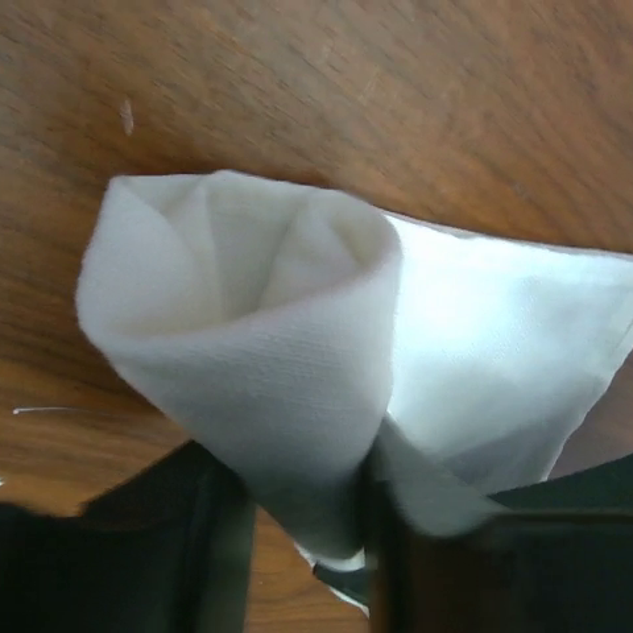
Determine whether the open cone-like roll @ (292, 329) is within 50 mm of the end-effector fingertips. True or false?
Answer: False.
